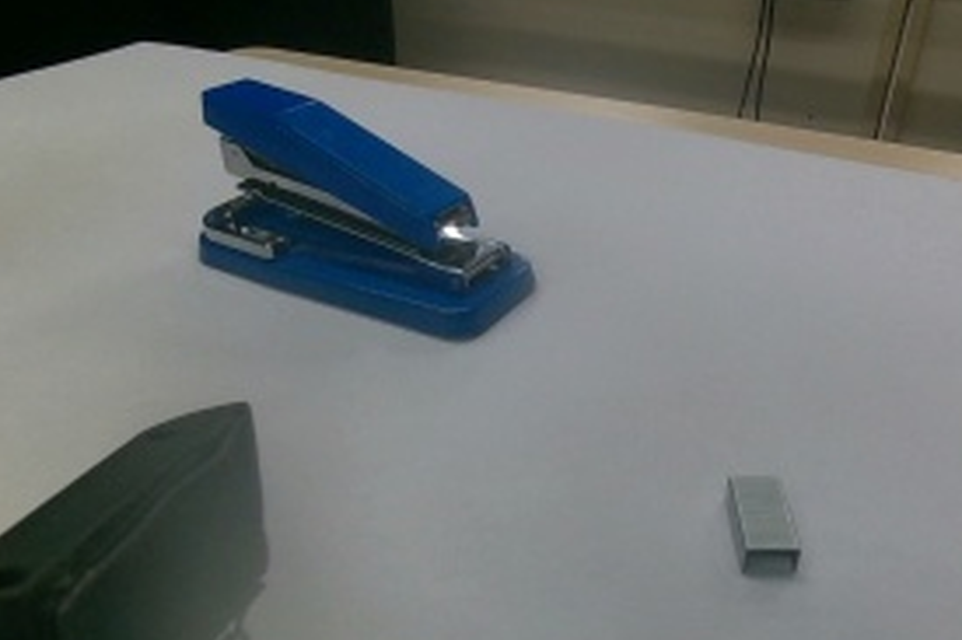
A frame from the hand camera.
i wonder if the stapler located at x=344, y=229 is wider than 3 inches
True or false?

false

